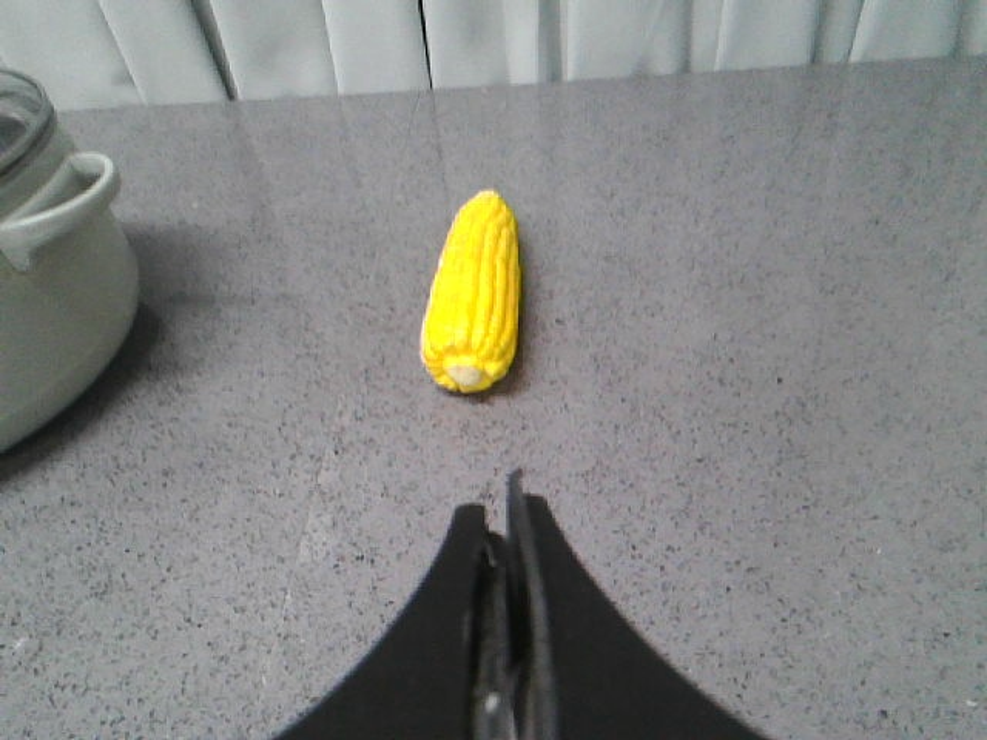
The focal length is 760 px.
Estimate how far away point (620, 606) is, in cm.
31.5
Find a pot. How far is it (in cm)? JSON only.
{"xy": [67, 258], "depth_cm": 38.3}
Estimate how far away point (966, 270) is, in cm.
46.0
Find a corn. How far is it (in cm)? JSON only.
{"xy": [471, 315], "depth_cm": 39.9}
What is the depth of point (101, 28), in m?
0.70
